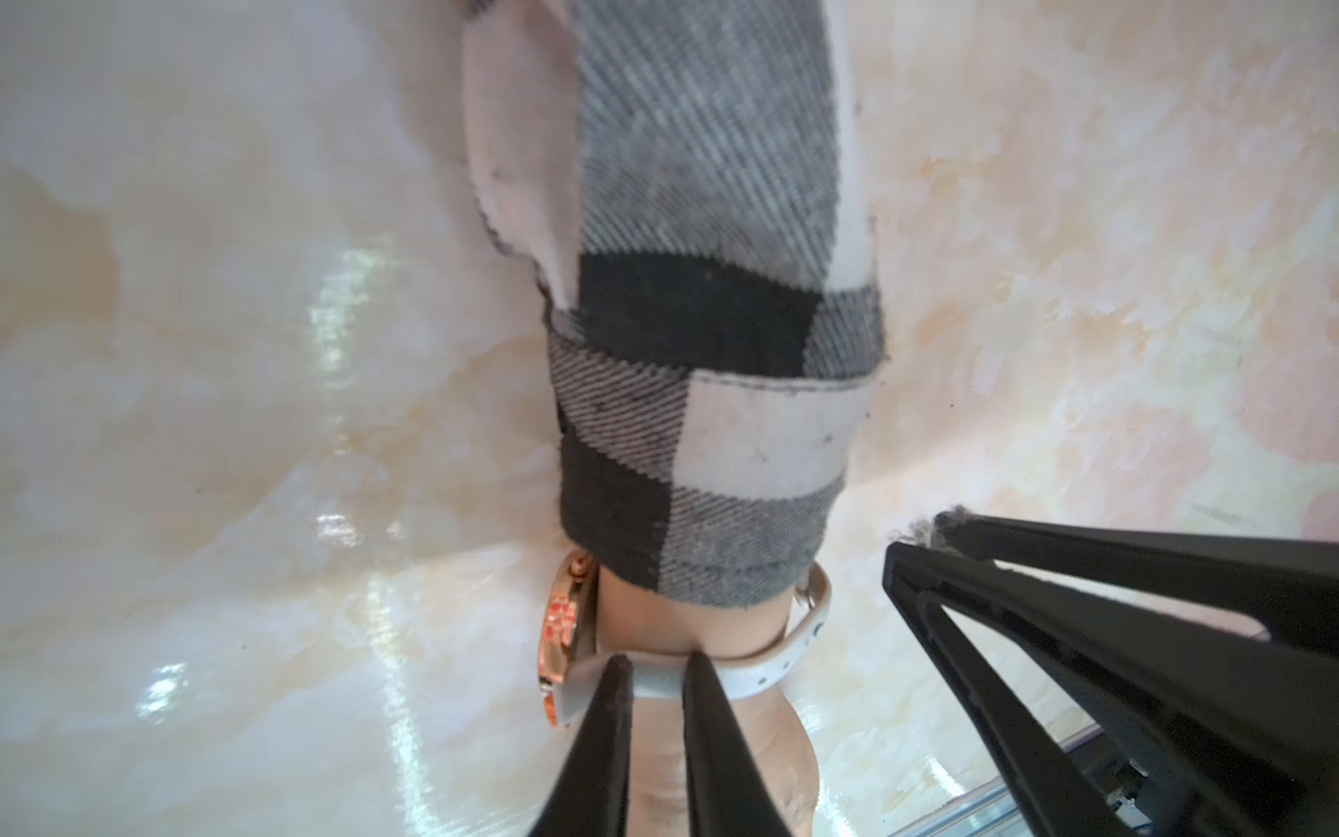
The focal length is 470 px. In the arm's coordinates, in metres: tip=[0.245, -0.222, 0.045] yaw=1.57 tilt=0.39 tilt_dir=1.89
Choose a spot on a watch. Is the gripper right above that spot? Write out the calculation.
Watch: at (574, 660)
Where the gripper would land: (664, 677)
Error right in the image ≈ -0.017 m
Error up in the image ≈ 0.000 m
Image right, in the arm's axes = (cos(yaw), sin(yaw)) = (cos(1.57), sin(1.57)) = (0.001, 1.000)
Image up, in the arm's axes = (-sin(yaw), cos(yaw)) = (-1.000, 0.001)
Move = error right × image right + error up × image up = -0.017 × (0.001, 1.000) + 0.000 × (-1.000, 0.001) = (0.000, -0.017) m
New position = tip + move = (0.245, -0.222) + (0.000, -0.017) = (0.245, -0.239) m
Distance to move = √(0.000² + (-0.017)²) = 0.017 m
Lined up (within 0.02 m)? 0.017 < 0.02, so yes
